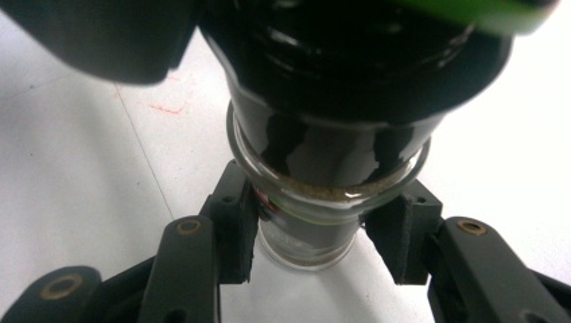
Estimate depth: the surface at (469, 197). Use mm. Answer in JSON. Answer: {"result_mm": 134}
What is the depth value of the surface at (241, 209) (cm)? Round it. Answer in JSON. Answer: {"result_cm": 7}
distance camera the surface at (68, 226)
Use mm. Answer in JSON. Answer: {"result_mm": 130}
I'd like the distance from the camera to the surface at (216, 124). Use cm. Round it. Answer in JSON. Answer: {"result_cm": 16}
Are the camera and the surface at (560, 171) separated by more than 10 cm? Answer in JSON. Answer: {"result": true}
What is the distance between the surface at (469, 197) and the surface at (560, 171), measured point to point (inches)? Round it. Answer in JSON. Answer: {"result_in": 2}
